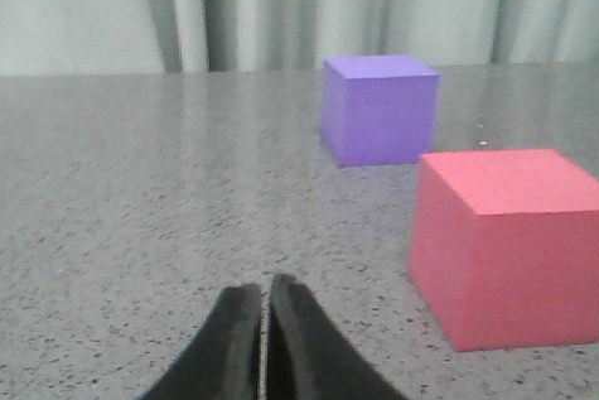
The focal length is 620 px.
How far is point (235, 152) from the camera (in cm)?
43.3
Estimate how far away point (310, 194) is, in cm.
36.8
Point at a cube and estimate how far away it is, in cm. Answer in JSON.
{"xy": [517, 250], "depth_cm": 22.3}
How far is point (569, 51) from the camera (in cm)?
68.1
